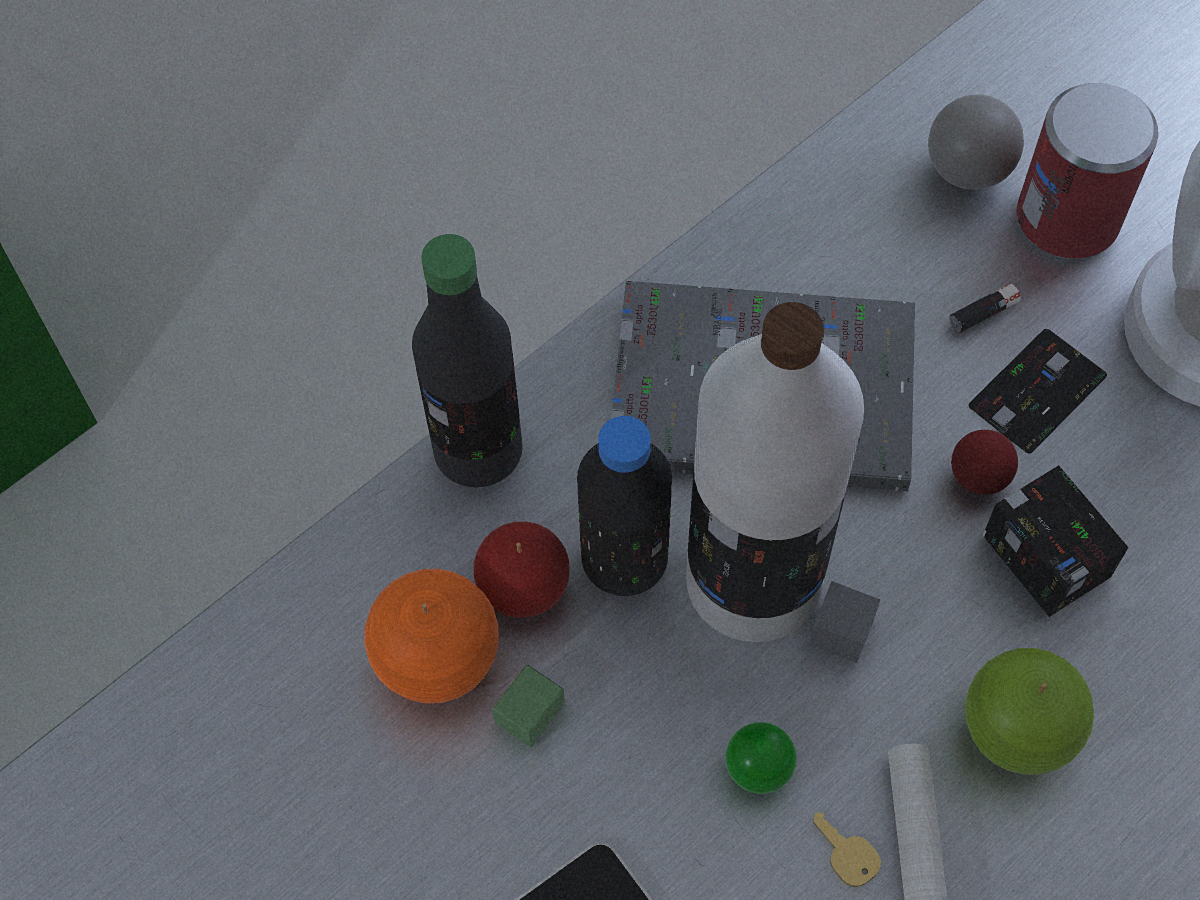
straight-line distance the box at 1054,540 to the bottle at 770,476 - 0.3m
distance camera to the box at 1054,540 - 1.1m
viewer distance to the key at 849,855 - 1.1m
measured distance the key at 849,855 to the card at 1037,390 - 0.4m
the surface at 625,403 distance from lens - 1.2m
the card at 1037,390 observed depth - 1.2m
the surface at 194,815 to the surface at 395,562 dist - 0.2m
